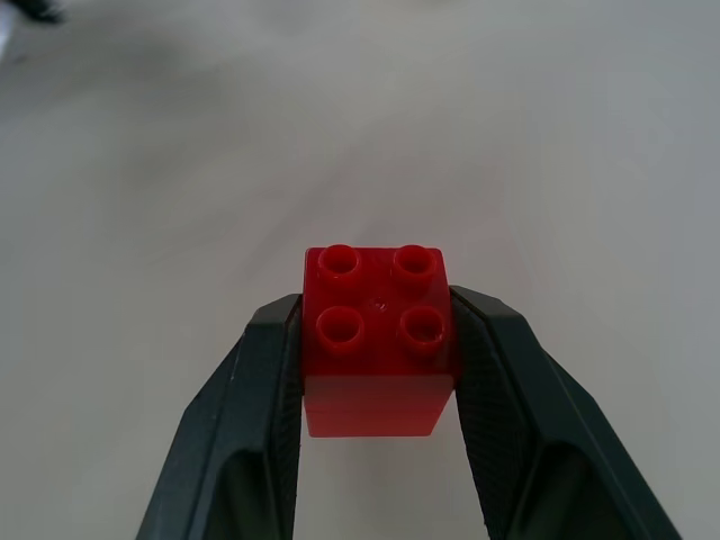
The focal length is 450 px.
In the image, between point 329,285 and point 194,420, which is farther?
point 329,285

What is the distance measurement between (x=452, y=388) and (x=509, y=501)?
2.4cm

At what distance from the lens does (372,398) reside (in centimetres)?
8.8

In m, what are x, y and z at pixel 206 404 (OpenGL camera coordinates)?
(-0.021, -0.019, -0.062)

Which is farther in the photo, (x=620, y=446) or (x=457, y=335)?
(x=457, y=335)

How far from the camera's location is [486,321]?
0.246ft

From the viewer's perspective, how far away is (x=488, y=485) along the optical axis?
0.071 meters

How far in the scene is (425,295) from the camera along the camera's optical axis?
8.9 centimetres

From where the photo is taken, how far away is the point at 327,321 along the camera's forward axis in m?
0.082

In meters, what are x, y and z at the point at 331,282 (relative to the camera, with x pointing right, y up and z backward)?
(-0.005, -0.003, -0.088)

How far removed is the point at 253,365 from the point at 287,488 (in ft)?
0.064

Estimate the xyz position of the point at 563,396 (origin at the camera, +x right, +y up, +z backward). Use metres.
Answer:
(0.029, -0.018, -0.061)

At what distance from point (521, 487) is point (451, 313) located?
0.112 feet

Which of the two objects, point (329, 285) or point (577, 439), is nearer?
point (577, 439)

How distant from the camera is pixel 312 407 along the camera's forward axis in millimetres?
92

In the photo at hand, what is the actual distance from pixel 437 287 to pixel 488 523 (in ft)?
0.139

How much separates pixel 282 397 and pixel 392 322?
0.095 ft

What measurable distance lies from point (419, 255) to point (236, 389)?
4.6 cm

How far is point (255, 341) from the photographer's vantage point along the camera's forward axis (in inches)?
2.78

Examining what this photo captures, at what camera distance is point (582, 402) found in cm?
6.2

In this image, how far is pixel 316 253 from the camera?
95 mm
